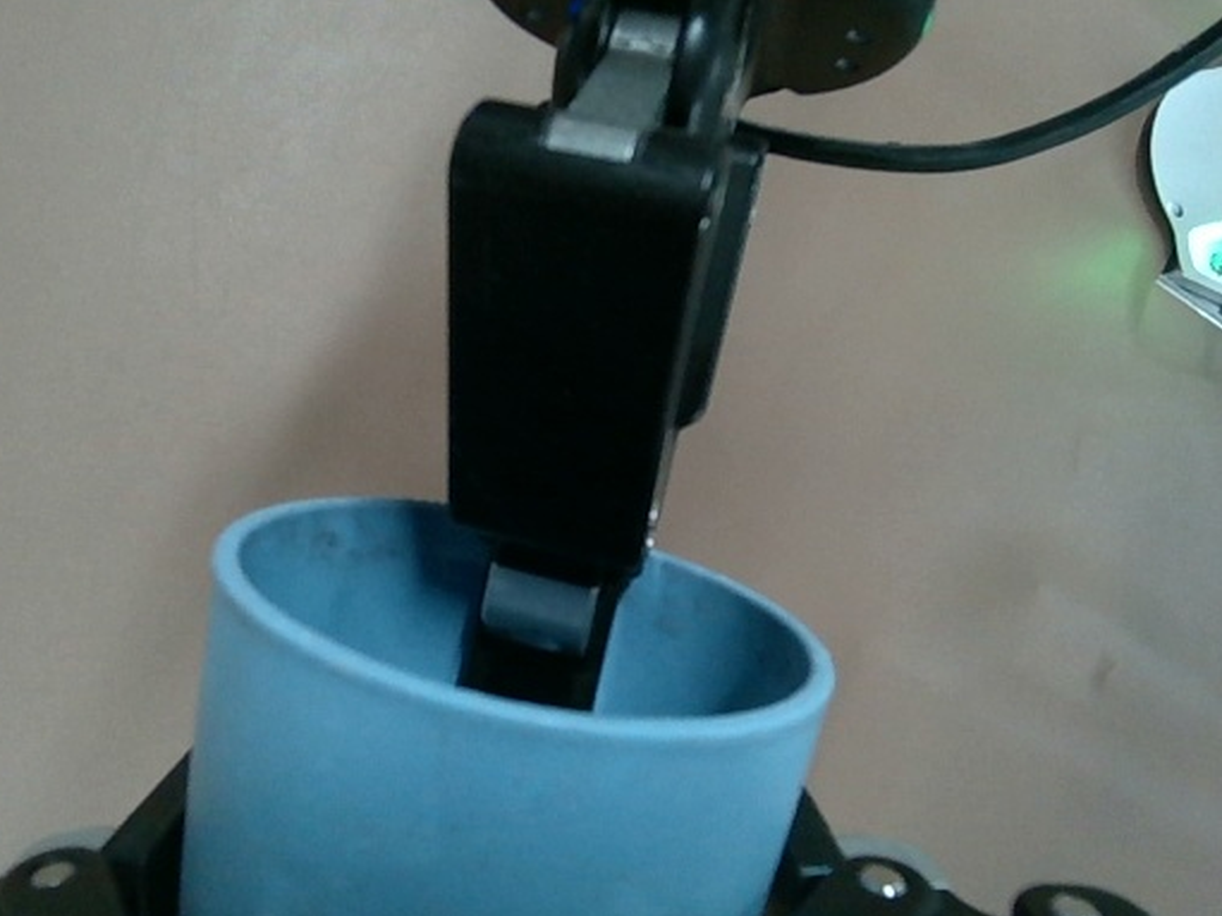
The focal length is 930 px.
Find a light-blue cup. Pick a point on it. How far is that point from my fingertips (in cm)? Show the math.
Where the fingertips would meet: at (487, 793), depth ≈ 16.4 cm
Light-blue cup: at (412, 840), depth ≈ 9.1 cm
Forward = object depth − fingertip depth = 9.1 − 16.4 = -7.3 cm
Right of the fingertips ≈ -0.3 cm
Down from the fingertips ≈ -2.3 cm
Straight-line distance = √(forward² + right² + down²) = √((-7.3)² + (-0.3)² + (-2.3)²) = 7.7 cm
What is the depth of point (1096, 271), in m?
0.636
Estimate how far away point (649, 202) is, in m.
0.105
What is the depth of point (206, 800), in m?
0.106
